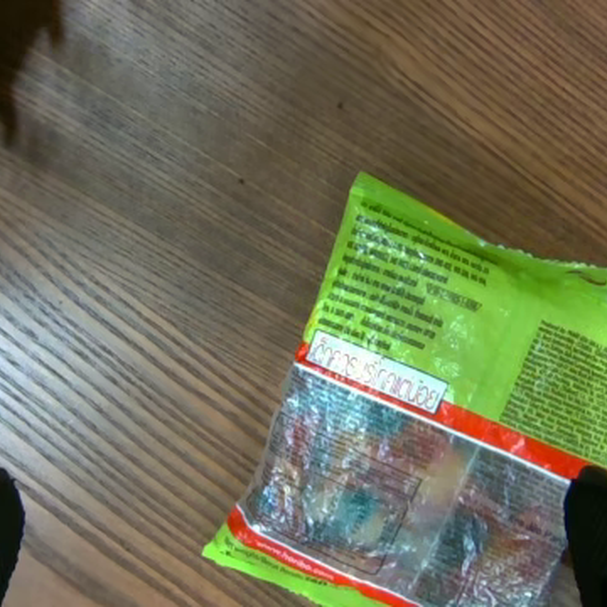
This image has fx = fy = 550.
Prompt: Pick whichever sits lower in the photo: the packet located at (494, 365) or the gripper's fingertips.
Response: the gripper's fingertips

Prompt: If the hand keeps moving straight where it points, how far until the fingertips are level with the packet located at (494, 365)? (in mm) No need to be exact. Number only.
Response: 91

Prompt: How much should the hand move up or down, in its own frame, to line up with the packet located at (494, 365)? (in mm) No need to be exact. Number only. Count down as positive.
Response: +30

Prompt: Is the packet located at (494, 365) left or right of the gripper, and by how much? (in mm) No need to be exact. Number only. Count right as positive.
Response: +69

